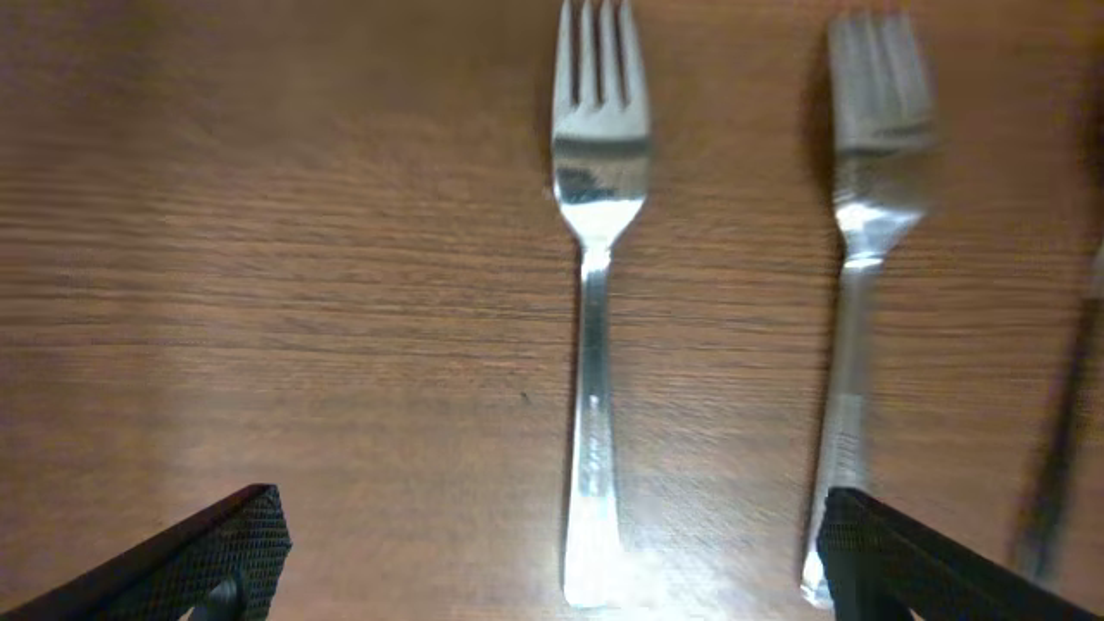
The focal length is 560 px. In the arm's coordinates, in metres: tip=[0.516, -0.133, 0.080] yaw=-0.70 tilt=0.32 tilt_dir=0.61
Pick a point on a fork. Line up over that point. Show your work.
Fork: pixel (880, 80)
Spot straight below the gripper: (526, 387)
Error right in the image: about 0.102 m
Error up in the image: about 0.093 m
Image right, in the arm's axes = (cos(yaw), sin(yaw)) = (cos(-0.70), sin(-0.70)) = (0.765, -0.644)
Image up, in the arm's axes = (-sin(yaw), cos(yaw)) = (0.644, 0.765)
Move = error right * image right + error up * image up = 0.102 * (0.765, -0.644) + 0.093 * (0.644, 0.765) = (0.138, 0.005) m
New position = tip + move = (0.516, -0.133) + (0.138, 0.005) = (0.654, -0.128) m
Length of the move = sqrt(0.138^2 + 0.005^2) = 0.138 m
Lined up before moving (within 0.02 m)? 0.138 >= 0.02, so no
